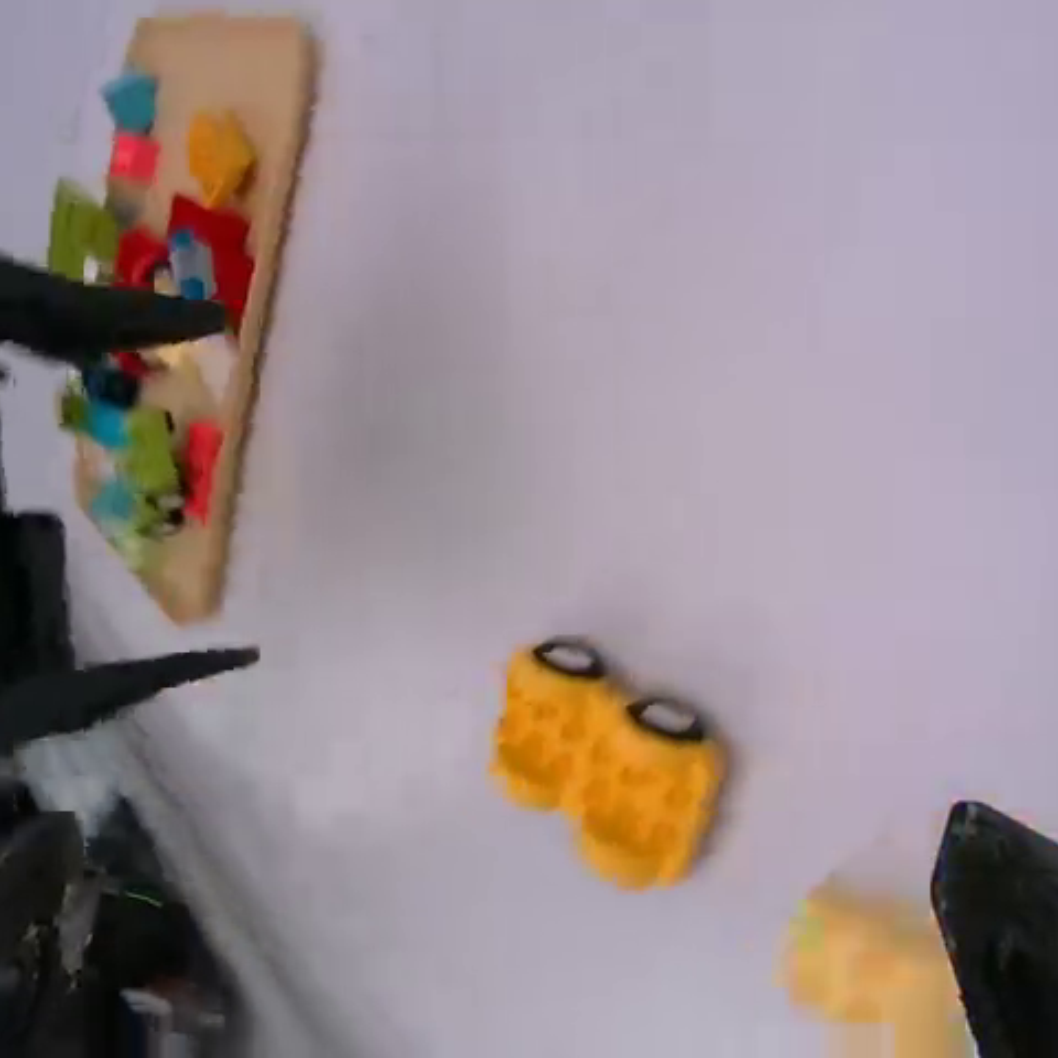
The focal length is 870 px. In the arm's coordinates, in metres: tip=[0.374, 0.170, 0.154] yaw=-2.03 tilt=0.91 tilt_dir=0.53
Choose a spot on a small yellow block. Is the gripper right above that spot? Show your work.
Small yellow block: pixel (869, 957)
Going straight down, the gripper lands at: (1045, 668)
Error right in the picture ≈ -0.038 m
Error up in the picture ≈ -0.083 m
Picture right, in the arm's axes = (cos(yaw), sin(yaw)) = (cos(-2.03), sin(-2.03)) = (-0.443, -0.896)
Picture up, in the arm's axes = (-sin(yaw), cos(yaw)) = (0.896, -0.443)
Move = error right · picture right + error up · picture up = -0.038 · (-0.443, -0.896) + (-0.083) · (0.896, -0.443) = (-0.058, 0.071) m
Goal = tip + move = (0.374, 0.170) + (-0.058, 0.071) = (0.316, 0.241) m
Distance to move = √((-0.058)² + 0.071²) = 0.092 m
Lined up (within 0.02 m)? 0.092 ≥ 0.02, so no
